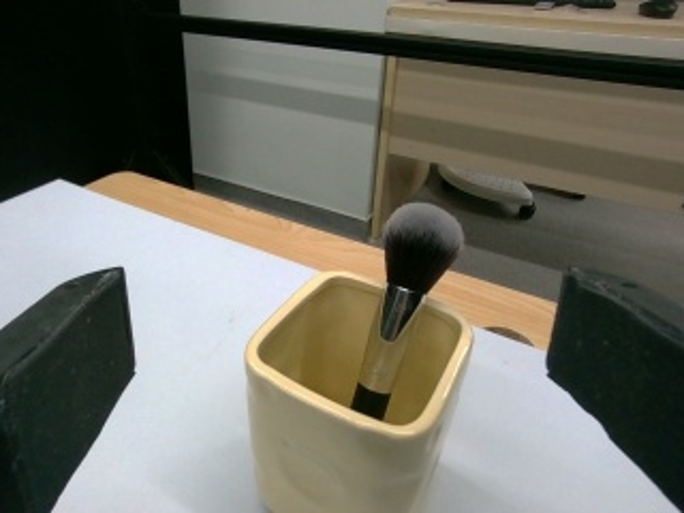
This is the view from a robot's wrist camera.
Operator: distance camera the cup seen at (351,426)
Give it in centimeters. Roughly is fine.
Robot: 17 centimeters
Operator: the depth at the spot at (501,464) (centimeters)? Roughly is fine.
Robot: 28 centimeters
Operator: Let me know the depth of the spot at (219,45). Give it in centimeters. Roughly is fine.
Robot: 158 centimeters
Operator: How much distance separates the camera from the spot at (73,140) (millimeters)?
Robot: 1421 millimeters
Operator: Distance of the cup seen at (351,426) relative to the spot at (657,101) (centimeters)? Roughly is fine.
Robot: 128 centimeters
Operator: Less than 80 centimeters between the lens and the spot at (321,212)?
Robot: Nope
